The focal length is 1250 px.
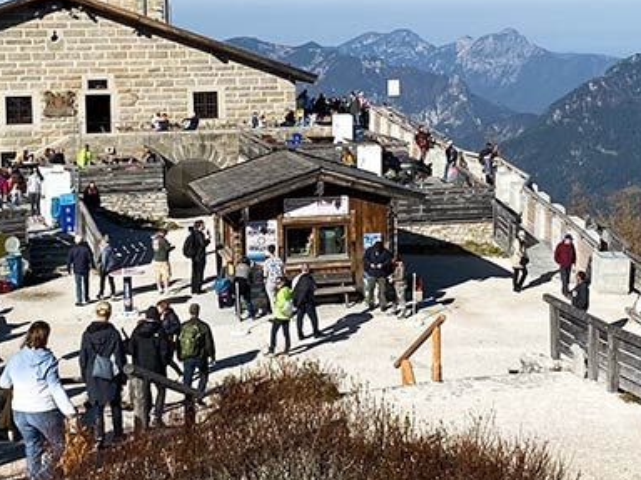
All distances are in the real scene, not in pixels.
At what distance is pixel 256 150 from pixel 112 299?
11.9 m

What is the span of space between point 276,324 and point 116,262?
26.9 ft

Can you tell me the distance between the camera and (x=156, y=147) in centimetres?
3574

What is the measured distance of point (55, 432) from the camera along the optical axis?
11.1m

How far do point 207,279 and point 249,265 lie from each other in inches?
115

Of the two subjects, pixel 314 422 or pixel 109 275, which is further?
pixel 109 275

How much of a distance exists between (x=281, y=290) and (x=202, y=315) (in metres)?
3.36

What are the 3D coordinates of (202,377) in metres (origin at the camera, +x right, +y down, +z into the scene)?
(-1.41, 1.65, 15.26)

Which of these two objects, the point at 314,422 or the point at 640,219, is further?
the point at 640,219

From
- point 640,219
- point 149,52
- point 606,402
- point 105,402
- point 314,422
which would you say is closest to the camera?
point 314,422

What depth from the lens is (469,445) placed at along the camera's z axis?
31.9ft

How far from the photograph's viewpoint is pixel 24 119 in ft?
118

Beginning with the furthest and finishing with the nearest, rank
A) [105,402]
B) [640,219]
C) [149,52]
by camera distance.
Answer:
1. [640,219]
2. [149,52]
3. [105,402]

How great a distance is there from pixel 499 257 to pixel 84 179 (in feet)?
32.4

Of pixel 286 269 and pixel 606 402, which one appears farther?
pixel 286 269

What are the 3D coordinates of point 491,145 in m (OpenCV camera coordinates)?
(4.43, -2.44, 32.16)

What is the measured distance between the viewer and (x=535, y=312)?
22032 millimetres

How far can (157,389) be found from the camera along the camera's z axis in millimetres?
14038

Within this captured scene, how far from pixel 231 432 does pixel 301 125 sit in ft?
89.5

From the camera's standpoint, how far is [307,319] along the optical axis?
20.7 m

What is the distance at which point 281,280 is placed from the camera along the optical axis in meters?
19.5

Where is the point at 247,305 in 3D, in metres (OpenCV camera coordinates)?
(-1.22, 1.11, 21.44)

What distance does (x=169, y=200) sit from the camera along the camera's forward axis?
104ft
